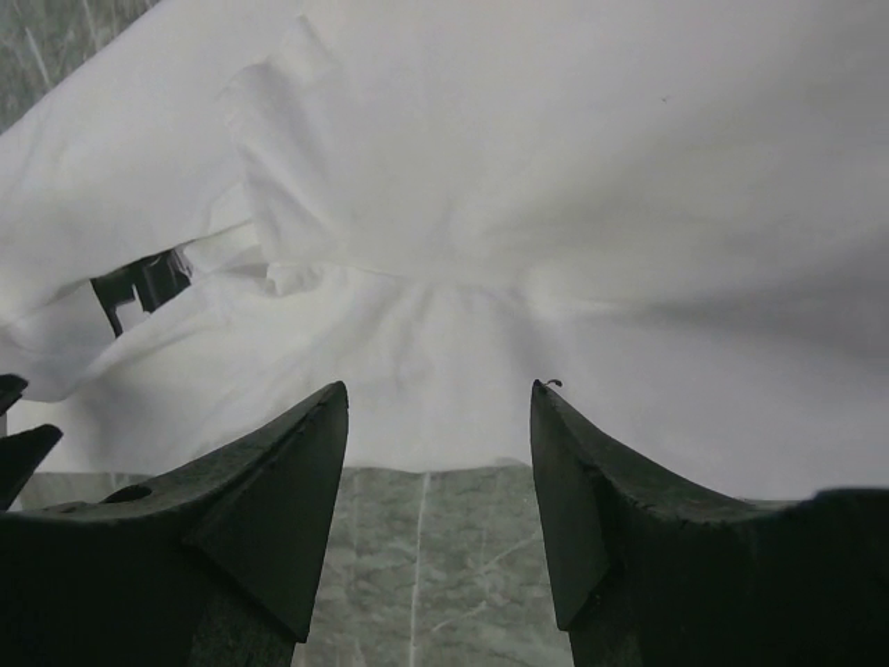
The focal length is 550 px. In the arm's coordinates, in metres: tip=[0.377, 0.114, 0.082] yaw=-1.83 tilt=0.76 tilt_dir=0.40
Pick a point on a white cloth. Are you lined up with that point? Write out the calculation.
White cloth: at (459, 278)
Where the gripper would land, going straight down: (536, 333)
Gap right in the picture ≈ -0.032 m
Gap up in the picture ≈ 0.018 m
Picture right, in the arm's axes = (cos(yaw), sin(yaw)) = (cos(-1.83), sin(-1.83)) = (-0.256, -0.967)
Picture up, in the arm's axes = (-sin(yaw), cos(yaw)) = (0.967, -0.256)
Move = gap right * picture right + gap up * picture up = -0.032 * (-0.256, -0.967) + 0.018 * (0.967, -0.256) = (0.026, 0.026) m
Goal = tip + move = (0.377, 0.114) + (0.026, 0.026) = (0.403, 0.140) m
Length of the move = sqrt(0.026^2 + 0.026^2) = 0.037 m
Lined up (within 0.02 m)? 0.037 >= 0.02, so no
